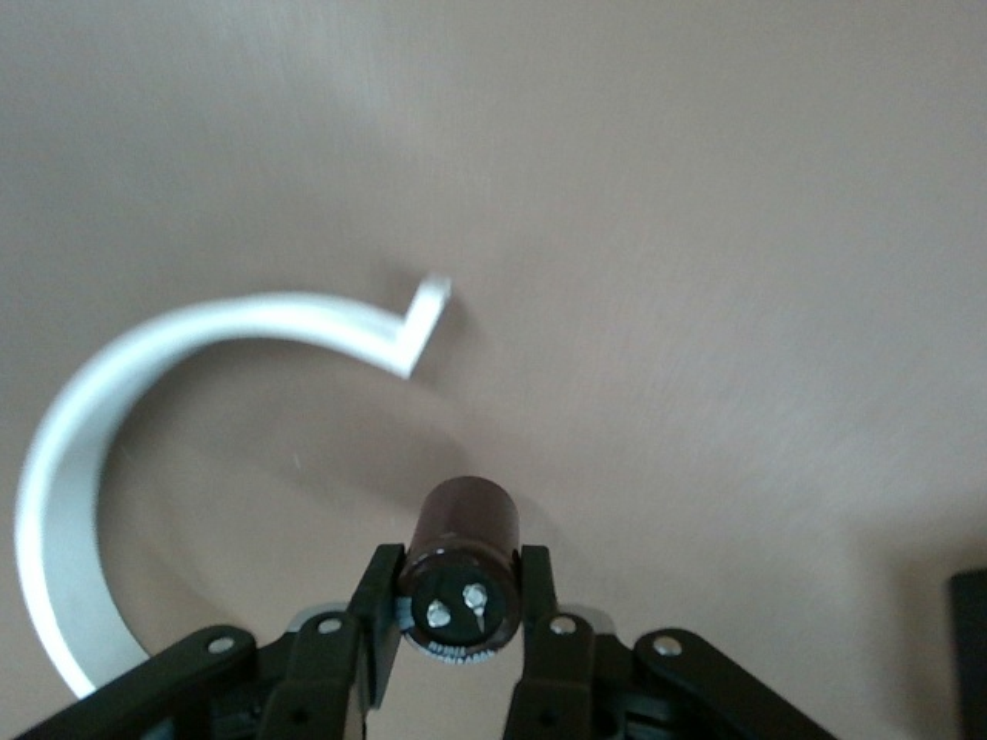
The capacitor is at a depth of 13 cm.
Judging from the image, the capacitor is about 5 cm long.
